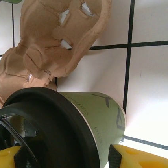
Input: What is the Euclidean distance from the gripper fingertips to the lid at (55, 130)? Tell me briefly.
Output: The lid at (55, 130) is located 2.2 cm from the end effector's fingertips.
